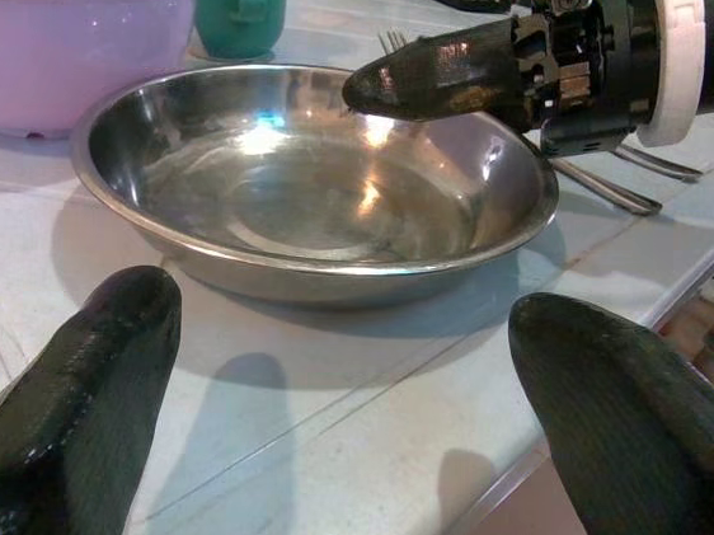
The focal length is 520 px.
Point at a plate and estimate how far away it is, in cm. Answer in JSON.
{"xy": [320, 182], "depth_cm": 21.6}
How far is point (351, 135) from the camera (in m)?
0.232
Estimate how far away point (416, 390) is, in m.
0.138
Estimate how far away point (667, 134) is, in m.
0.171
